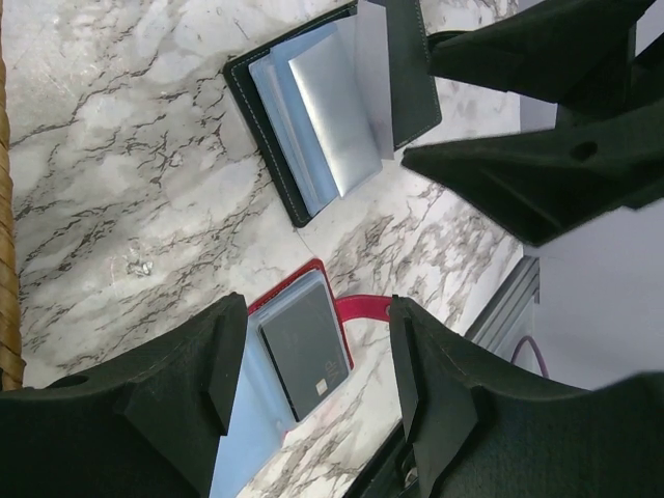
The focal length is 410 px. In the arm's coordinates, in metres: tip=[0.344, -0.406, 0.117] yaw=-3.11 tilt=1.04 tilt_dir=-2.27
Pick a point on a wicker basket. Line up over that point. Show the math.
Wicker basket: pixel (12, 365)
Where the gripper would land: (185, 268)
Offset right in the picture ≈ -0.085 m
Offset up in the picture ≈ -0.005 m
Picture right, in the arm's axes = (cos(yaw), sin(yaw)) = (cos(-3.11), sin(-3.11)) = (-1.000, -0.032)
Picture up, in the arm's axes = (-sin(yaw), cos(yaw)) = (0.032, -1.000)
Move = offset right × picture right + offset up × picture up = -0.085 × (-1.000, -0.032) + (-0.005) × (0.032, -1.000) = (0.085, 0.008) m
New position = tip + move = (0.344, -0.406) + (0.085, 0.008) = (0.429, -0.398) m
Length of the move = √(0.085² + 0.008²) = 0.085 m
Already lined up (within 0.02 m)? 0.085 ≥ 0.02, so no
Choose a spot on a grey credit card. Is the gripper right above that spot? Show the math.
Grey credit card: pixel (301, 331)
Where the gripper would land: (185, 268)
Offset right in the picture ≈ 0.069 m
Offset up in the picture ≈ -0.052 m
Picture right, in the arm's axes = (cos(yaw), sin(yaw)) = (cos(-3.11), sin(-3.11)) = (-1.000, -0.032)
Picture up, in the arm's axes = (-sin(yaw), cos(yaw)) = (0.032, -1.000)
Move = offset right × picture right + offset up × picture up = 0.069 × (-1.000, -0.032) + (-0.052) × (0.032, -1.000) = (-0.071, 0.050) m
New position = tip + move = (0.344, -0.406) + (-0.071, 0.050) = (0.273, -0.356) m
Length of the move = √((-0.071)² + 0.050²) = 0.087 m
Lined up (within 0.02 m)? 0.087 ≥ 0.02, so no
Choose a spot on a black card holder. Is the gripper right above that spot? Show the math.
Black card holder: pixel (416, 108)
Where the gripper would land: (185, 268)
Offset right in the picture ≈ 0.185 m
Offset up in the picture ≈ 0.099 m
Picture right, in the arm's axes = (cos(yaw), sin(yaw)) = (cos(-3.11), sin(-3.11)) = (-1.000, -0.032)
Picture up, in the arm's axes = (-sin(yaw), cos(yaw)) = (0.032, -1.000)
Move = offset right × picture right + offset up × picture up = 0.185 × (-1.000, -0.032) + 0.099 × (0.032, -1.000) = (-0.182, -0.105) m
New position = tip + move = (0.344, -0.406) + (-0.182, -0.105) = (0.162, -0.511) m
Length of the move = √((-0.182)² + (-0.105)²) = 0.210 m
Lined up (within 0.02 m)? 0.210 ≥ 0.02, so no
